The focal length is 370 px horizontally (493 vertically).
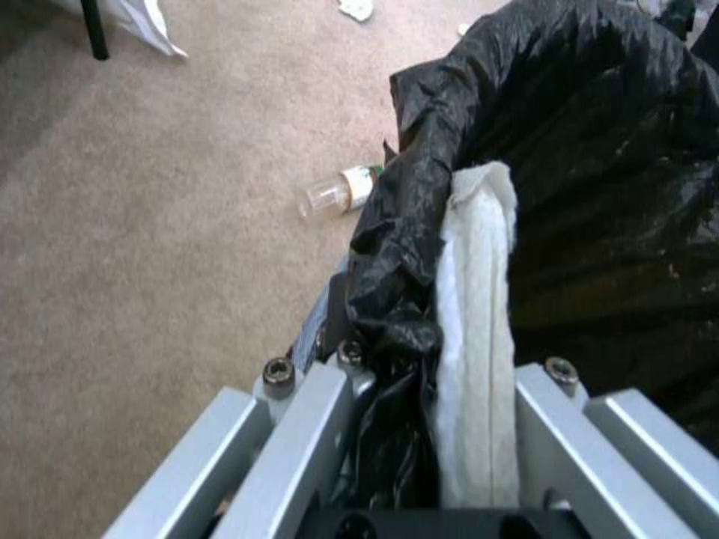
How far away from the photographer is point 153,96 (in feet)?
2.20

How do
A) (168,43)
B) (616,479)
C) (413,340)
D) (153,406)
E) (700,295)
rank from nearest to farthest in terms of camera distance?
(616,479) → (413,340) → (700,295) → (153,406) → (168,43)

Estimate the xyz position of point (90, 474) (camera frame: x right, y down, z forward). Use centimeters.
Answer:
(-28.1, 16.1, 38.0)

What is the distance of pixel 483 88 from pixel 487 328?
75 millimetres

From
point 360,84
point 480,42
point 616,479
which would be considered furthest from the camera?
point 360,84

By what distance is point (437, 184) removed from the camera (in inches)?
4.43

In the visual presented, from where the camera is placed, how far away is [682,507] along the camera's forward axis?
67mm

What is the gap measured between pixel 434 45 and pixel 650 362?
1.04 m

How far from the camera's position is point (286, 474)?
0.226ft

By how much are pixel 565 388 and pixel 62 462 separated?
479 mm

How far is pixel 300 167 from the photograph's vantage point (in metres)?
0.68

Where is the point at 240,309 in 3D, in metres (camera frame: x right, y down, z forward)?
(-0.165, 0.042, 0.515)

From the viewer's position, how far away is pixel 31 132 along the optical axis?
56.3 centimetres

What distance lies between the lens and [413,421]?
0.10 m

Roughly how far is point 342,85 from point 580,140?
2.451 feet

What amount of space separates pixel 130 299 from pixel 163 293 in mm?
39

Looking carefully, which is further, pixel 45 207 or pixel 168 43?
pixel 168 43

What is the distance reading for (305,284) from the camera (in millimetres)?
562

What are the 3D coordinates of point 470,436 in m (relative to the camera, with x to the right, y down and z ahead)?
(0.028, 0.031, 0.090)

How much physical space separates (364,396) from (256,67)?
0.82 meters

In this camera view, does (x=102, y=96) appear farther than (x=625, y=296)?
Yes

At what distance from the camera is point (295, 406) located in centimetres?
8.4
